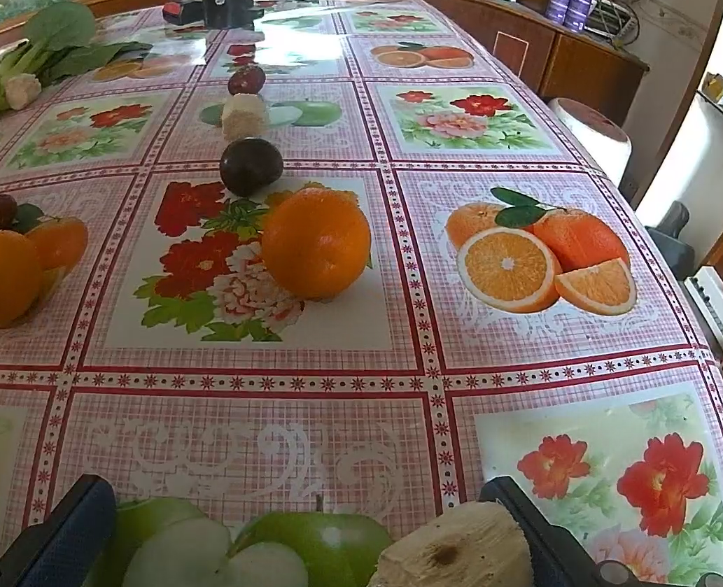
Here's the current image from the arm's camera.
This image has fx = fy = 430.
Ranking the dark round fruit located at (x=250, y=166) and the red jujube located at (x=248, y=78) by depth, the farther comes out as the red jujube.
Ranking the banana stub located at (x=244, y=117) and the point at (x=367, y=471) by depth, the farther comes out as the banana stub located at (x=244, y=117).
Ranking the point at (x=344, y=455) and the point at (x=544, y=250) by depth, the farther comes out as the point at (x=544, y=250).
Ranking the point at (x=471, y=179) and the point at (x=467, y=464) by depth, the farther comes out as the point at (x=471, y=179).
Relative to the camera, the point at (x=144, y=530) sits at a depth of 3.6 inches.
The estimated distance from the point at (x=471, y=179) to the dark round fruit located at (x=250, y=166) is 4.2 inches.
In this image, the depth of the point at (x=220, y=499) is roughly 4.0 inches.
